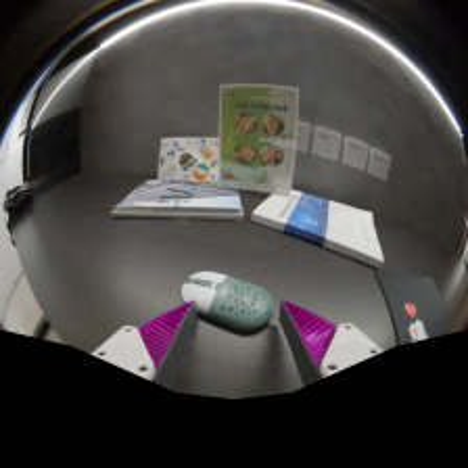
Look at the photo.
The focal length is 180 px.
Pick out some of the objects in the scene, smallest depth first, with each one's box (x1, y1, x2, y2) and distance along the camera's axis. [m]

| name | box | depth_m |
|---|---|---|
| green and white mouse | [182, 272, 274, 332] | 0.168 |
| white and blue book | [251, 190, 384, 267] | 0.351 |
| white wall socket | [368, 148, 391, 182] | 0.411 |
| green menu sign | [219, 84, 299, 192] | 0.412 |
| white paperback book | [111, 180, 244, 219] | 0.419 |
| white wall socket | [343, 138, 370, 171] | 0.429 |
| white wall socket | [311, 127, 343, 161] | 0.445 |
| white wall socket | [297, 121, 311, 153] | 0.456 |
| white patterned card | [159, 138, 219, 182] | 0.536 |

